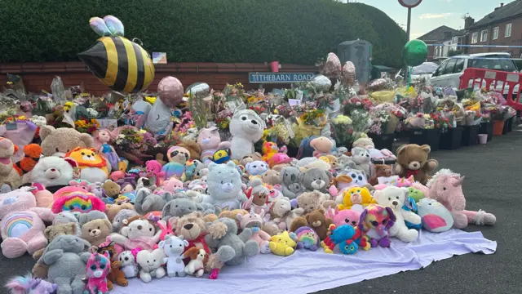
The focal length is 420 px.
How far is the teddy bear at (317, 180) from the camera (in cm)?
413.7
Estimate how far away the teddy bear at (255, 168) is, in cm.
466.0
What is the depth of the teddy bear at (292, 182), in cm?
422.7
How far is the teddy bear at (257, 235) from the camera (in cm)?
335.7
